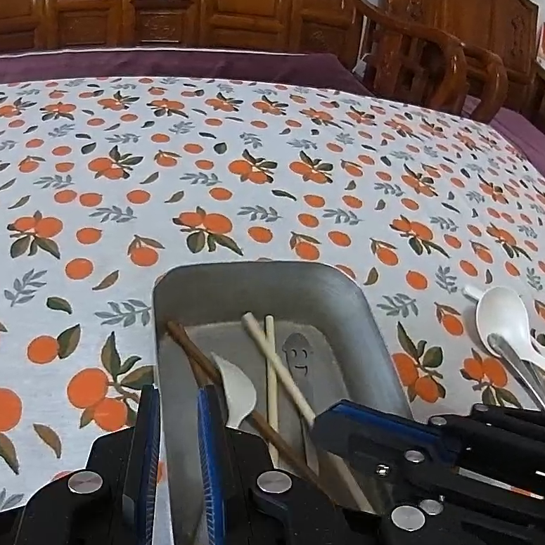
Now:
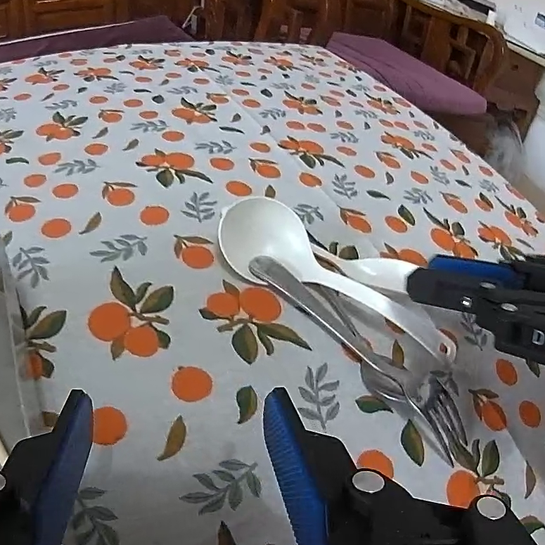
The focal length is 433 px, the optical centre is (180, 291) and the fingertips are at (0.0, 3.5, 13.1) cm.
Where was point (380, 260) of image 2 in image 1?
out of view
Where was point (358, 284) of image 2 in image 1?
out of view
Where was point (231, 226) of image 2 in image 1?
[485, 308]
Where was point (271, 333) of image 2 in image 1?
[502, 396]
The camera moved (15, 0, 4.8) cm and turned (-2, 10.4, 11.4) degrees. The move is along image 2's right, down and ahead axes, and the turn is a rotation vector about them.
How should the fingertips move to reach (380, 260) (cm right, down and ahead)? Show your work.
Same point in image 1: out of view, so can't triangulate
Depth by eye ~ 27.5 cm
Right of the camera ~ 13.7 cm
Down from the camera ~ -2.1 cm
From the fingertips = (right, down, depth) - fingertips = (13.7, -2.1, 27.5) - (0.0, 3.5, 13.1) = (13.7, -5.6, 14.4) cm
Would closing now pinch that exact spot? no
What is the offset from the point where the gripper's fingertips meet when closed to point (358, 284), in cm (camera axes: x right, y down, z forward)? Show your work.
Same point in image 1: out of view, so can't triangulate
Depth by eye ~ 25.0 cm
Right of the camera ~ 11.0 cm
Down from the camera ~ -0.4 cm
From the fingertips = (right, down, depth) - fingertips = (11.0, -0.4, 25.0) - (0.0, 3.5, 13.1) = (11.0, -3.9, 11.9) cm
Would closing now pinch that exact spot? no
